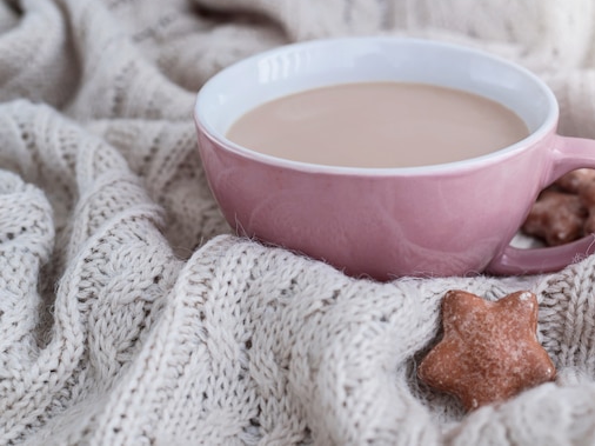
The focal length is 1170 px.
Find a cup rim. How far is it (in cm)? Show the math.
Position in the image: (376, 171)
Edge pixels: (196, 114), (556, 114)
Apparent size = 556 - 196 = 360 px
Real size: about 10.7 cm
Depth = focal length * real size / apparent size = 1170 * 10.7 / 360 = 34.8 cm
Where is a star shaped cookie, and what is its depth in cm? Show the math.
Position in the image: (487, 348)
Edge pixels: (419, 377), (535, 328)
Apparent size = sqrt((535 - 419)^2 + (377 - 328)^2) = 126 px
Real size: about 3.7 cm
Depth = focal length * real size / apparent size = 1170 * 3.7 / 126 = 34.4 cm
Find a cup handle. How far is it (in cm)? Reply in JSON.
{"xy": [590, 243], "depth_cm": 38.4}
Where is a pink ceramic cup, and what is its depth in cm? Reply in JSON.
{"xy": [400, 197], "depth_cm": 33.8}
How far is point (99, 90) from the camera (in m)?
0.488
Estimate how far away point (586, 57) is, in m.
0.519
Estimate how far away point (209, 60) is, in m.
0.500
